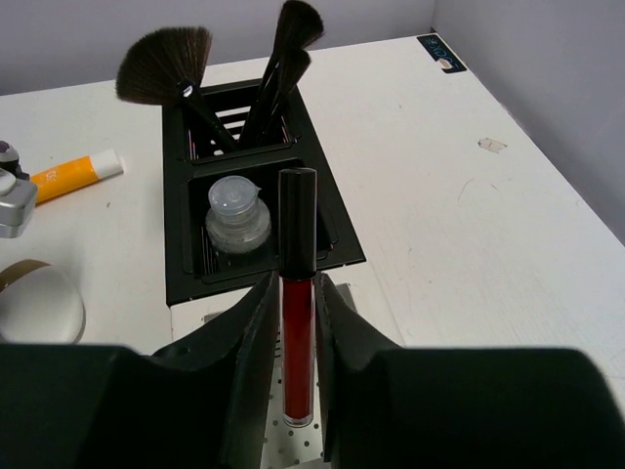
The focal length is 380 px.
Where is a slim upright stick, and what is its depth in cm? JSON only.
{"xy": [298, 235], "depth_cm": 13.0}
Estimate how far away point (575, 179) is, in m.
0.42
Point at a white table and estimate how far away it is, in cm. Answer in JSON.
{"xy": [439, 195], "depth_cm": 40.4}
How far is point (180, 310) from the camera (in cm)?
18.9
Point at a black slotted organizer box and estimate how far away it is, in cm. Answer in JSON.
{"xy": [178, 235], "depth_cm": 21.6}
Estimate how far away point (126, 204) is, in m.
0.41
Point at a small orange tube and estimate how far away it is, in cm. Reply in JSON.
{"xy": [73, 176], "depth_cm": 40.9}
